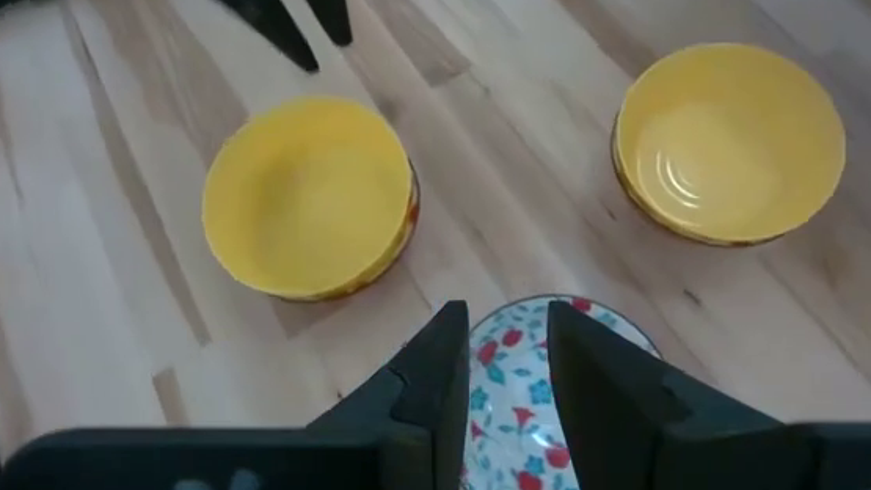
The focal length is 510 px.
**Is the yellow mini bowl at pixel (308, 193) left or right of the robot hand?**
left

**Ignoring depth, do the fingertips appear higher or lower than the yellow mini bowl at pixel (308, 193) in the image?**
lower

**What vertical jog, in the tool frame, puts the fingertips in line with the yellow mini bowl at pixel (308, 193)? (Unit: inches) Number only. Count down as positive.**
1.5

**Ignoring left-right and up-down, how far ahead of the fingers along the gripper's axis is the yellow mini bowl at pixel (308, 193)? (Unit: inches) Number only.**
8.7

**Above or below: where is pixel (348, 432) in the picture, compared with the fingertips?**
below

